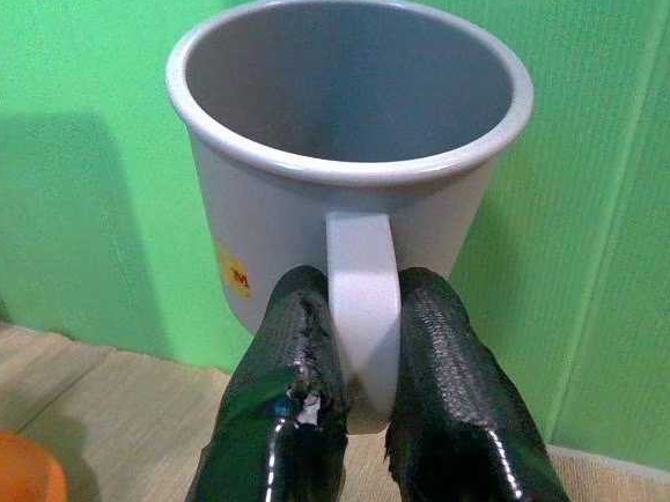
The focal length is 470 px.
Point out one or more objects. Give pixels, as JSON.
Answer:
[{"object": "grey mug", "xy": [351, 150]}]

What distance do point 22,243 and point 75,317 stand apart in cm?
6.8

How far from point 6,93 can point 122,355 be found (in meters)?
0.197

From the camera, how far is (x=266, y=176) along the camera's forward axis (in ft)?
0.282

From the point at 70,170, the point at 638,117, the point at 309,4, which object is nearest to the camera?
the point at 309,4

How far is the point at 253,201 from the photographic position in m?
0.094

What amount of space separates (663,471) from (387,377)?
0.248m

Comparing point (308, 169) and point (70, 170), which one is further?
point (70, 170)

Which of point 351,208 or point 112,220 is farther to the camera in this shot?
point 112,220

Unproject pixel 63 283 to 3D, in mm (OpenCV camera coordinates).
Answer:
(-206, 25, 348)

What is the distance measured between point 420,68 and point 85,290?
0.302 meters

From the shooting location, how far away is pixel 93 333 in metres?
0.364

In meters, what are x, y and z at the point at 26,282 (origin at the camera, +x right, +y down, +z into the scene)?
(-0.245, 0.025, 0.365)

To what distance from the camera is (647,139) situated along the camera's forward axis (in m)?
0.176

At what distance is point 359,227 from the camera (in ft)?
0.277

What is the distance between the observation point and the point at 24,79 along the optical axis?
0.266m

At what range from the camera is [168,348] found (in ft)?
1.123

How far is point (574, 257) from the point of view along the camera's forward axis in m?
0.206
